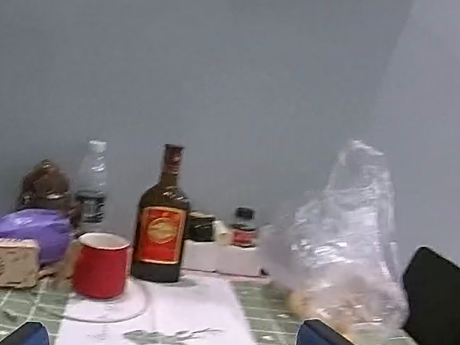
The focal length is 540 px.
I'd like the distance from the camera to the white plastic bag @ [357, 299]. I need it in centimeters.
Roughly 77.9cm.

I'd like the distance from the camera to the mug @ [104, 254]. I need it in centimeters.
Roughly 83.4cm.

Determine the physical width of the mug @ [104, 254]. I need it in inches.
Roughly 3.4in.

